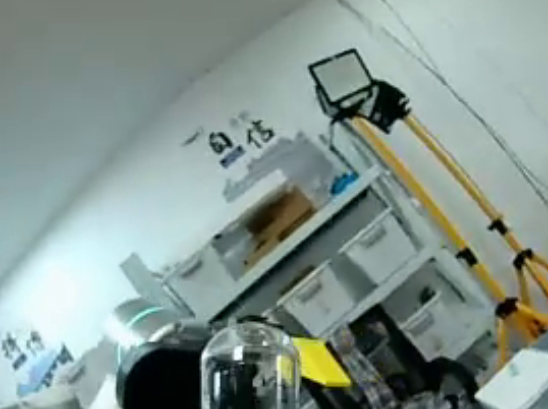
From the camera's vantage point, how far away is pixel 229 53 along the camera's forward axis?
2.68m

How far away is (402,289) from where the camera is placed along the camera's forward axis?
6.999 ft

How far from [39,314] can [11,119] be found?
1376 millimetres

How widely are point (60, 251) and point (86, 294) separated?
0.36 m

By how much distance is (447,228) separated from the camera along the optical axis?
5.509 feet

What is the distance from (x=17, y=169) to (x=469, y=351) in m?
2.55

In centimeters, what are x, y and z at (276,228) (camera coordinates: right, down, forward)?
(0.9, 11.6, 206.1)

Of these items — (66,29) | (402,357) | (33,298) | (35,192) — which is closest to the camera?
(402,357)

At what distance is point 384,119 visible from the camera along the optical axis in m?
2.13

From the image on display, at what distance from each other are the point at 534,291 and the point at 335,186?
1.26 meters

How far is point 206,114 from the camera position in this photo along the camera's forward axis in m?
2.62

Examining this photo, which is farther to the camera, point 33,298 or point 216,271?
point 33,298

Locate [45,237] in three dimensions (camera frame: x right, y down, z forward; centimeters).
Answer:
(-152.5, 15.9, 260.5)

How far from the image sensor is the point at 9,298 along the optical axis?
2.55m

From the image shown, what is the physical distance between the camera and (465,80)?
2.46 meters

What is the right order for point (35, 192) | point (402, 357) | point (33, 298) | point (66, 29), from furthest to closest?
point (33, 298), point (35, 192), point (66, 29), point (402, 357)

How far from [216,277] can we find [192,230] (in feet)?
2.11

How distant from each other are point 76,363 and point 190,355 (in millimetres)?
1925

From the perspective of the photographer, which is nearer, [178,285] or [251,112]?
[178,285]

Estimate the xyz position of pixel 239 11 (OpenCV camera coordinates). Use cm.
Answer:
(-18.9, -117.8, 240.4)

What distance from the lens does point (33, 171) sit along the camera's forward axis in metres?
2.19

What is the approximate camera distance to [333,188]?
6.576 feet

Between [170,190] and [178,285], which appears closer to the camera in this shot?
[178,285]
